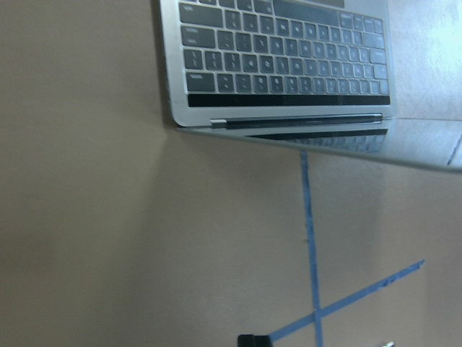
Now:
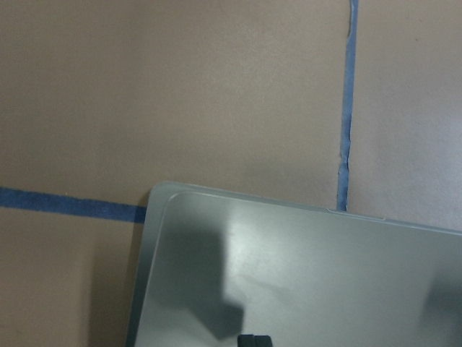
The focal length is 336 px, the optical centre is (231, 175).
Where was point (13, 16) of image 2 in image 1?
out of view
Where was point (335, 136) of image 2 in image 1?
out of view
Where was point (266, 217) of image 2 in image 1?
out of view
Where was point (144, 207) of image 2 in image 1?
out of view
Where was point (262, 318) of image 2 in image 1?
out of view
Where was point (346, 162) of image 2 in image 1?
out of view
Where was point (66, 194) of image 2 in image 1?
out of view
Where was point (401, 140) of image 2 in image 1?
out of view
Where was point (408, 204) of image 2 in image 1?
out of view
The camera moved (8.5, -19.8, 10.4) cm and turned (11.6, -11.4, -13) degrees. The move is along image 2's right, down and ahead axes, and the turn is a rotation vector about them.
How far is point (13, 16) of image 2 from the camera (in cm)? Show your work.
Match in image 1: out of view, so can't triangulate
Estimated depth ≈ 18.7 cm
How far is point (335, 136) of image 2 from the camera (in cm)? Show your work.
Match in image 1: out of view, so can't triangulate
Estimated depth ≈ 26.3 cm
